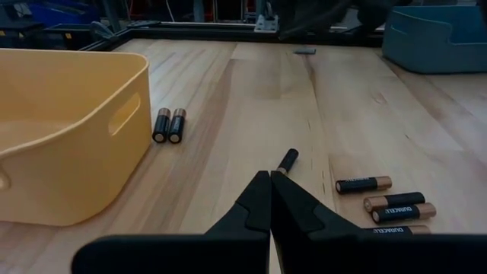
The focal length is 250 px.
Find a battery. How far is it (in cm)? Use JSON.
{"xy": [376, 202], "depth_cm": 17.6}
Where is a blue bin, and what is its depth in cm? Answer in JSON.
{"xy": [435, 35], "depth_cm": 35.4}
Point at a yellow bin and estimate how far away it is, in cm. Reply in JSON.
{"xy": [74, 105], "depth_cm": 24.9}
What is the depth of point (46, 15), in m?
2.62
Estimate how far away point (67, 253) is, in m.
0.15
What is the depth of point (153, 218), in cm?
17.3
